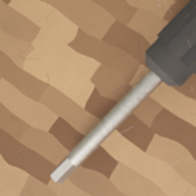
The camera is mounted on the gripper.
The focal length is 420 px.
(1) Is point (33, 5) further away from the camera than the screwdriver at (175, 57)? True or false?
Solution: true
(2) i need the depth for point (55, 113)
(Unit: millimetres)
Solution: 178 mm
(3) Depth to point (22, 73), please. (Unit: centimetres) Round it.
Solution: 18 cm
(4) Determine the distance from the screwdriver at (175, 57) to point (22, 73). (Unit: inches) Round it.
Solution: 3 in
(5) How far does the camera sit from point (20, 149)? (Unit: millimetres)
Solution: 183 mm
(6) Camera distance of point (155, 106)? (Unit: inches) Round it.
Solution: 6 in
